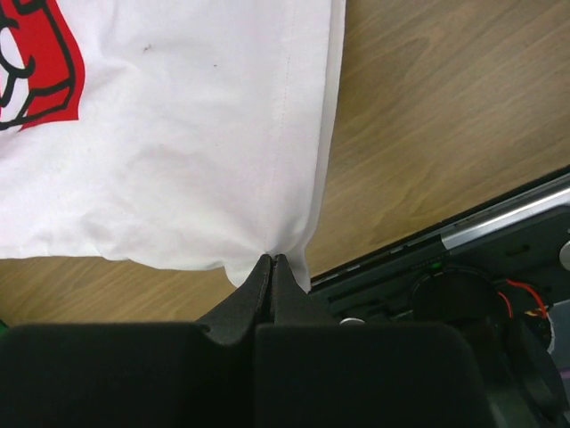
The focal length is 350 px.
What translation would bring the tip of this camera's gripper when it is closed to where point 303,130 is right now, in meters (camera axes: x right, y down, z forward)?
(0.016, -0.074, 0.073)

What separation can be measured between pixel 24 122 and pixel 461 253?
0.375 metres

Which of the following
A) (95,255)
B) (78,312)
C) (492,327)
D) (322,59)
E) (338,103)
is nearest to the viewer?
(492,327)

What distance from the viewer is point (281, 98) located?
0.228 metres

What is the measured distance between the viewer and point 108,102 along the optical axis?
0.270 meters

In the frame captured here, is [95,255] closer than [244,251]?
No

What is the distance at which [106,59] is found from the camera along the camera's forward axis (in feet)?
0.842

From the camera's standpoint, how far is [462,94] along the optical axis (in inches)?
8.61

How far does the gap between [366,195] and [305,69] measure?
10.2 cm

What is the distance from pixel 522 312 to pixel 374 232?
0.135 meters

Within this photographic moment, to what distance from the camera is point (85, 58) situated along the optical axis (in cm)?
26.1

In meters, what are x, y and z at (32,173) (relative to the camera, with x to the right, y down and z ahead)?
(-0.230, -0.038, 0.312)

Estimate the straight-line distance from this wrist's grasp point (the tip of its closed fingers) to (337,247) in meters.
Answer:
0.150

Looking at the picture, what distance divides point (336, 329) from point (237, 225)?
0.748 ft

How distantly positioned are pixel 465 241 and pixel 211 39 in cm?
23.1

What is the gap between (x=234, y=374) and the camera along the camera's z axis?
0.051 metres

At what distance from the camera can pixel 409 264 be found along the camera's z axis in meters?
0.279

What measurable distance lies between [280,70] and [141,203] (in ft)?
0.523

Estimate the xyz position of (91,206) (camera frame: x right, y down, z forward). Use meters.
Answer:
(-0.175, -0.008, 0.309)

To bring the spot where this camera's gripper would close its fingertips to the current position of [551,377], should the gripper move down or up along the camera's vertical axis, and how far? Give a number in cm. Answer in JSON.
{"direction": "down", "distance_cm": 6.2}

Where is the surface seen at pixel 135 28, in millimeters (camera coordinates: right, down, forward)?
(-105, -130, 241)

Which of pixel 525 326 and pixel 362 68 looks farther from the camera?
pixel 362 68

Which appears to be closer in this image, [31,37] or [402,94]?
[402,94]

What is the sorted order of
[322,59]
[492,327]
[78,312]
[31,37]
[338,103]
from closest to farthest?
1. [492,327]
2. [322,59]
3. [338,103]
4. [31,37]
5. [78,312]

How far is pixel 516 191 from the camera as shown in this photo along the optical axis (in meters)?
0.237

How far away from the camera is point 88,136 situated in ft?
0.938

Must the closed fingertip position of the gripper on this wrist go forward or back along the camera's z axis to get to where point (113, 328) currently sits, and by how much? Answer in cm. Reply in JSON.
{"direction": "back", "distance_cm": 11.4}
